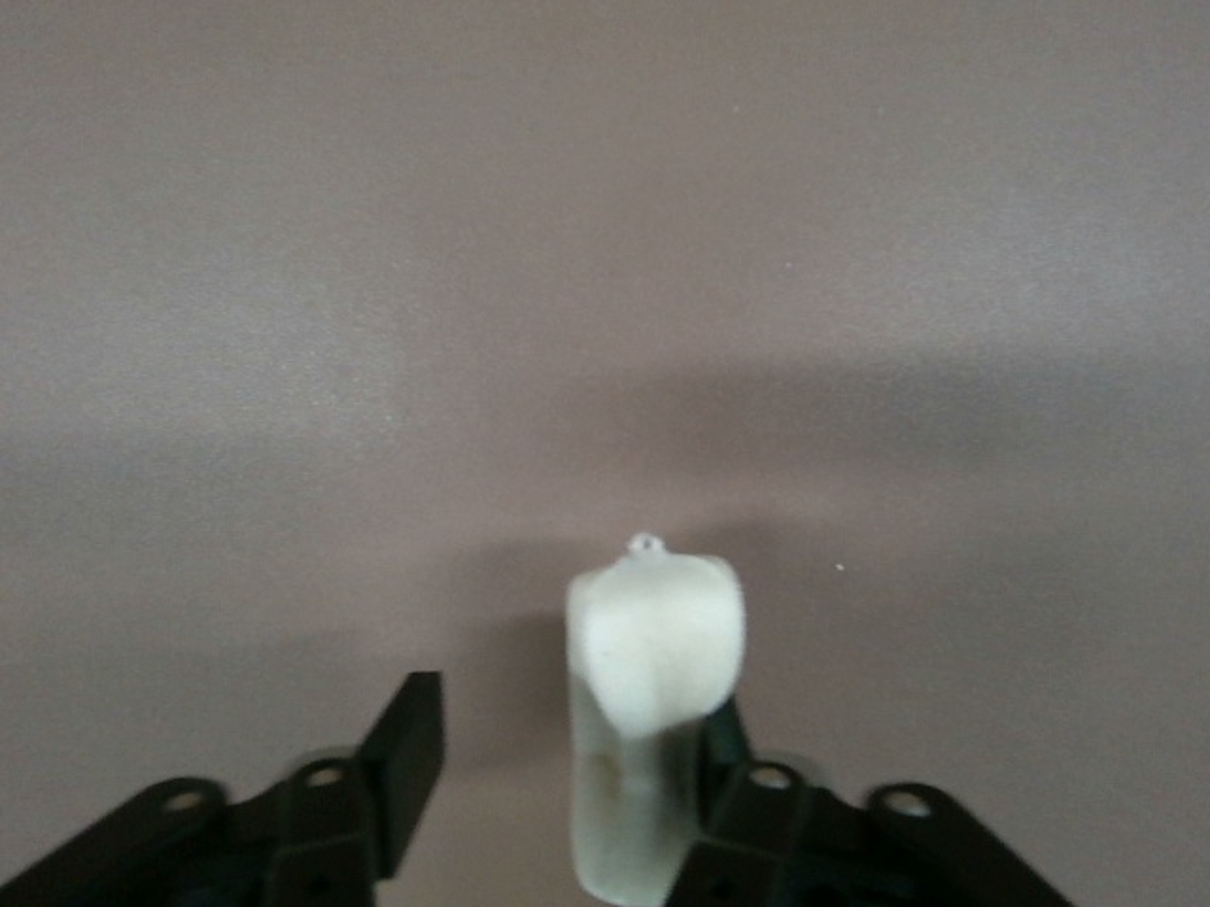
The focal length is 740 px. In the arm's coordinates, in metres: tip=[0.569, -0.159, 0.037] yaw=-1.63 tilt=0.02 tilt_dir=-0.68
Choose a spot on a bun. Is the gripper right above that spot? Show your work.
Bun: pixel (647, 726)
Where the gripper would land: (564, 738)
Offset right in the picture ≈ 0.017 m
Offset up in the picture ≈ 0.016 m
Picture right, in the arm's axes = (cos(yaw), sin(yaw)) = (cos(-1.63), sin(-1.63)) = (-0.059, -0.998)
Picture up, in the arm's axes = (-sin(yaw), cos(yaw)) = (0.998, -0.059)
Move = offset right × picture right + offset up × picture up = 0.017 × (-0.059, -0.998) + 0.016 × (0.998, -0.059) = (0.015, -0.018) m
Target = tip + move = (0.569, -0.159) + (0.015, -0.018) = (0.584, -0.177) m
Length of the move = √(0.015² + (-0.018)²) = 0.023 m
Lined up (within 0.02 m)? 0.023 ≥ 0.02, so no
